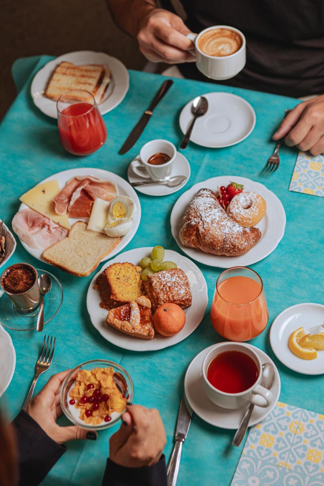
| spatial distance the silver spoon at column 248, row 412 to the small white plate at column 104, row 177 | 54.1cm |
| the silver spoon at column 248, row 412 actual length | 12.9cm |
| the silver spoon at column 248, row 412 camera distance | 95.2cm |
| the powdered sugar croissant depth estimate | 111.3cm |
